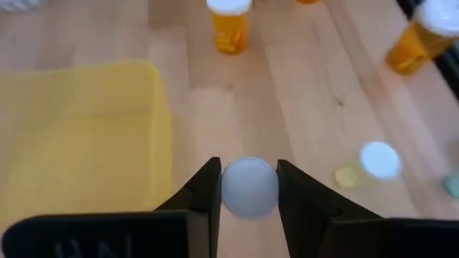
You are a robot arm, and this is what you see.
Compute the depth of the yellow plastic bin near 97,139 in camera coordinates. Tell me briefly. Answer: Its depth is about 24.2 centimetres.
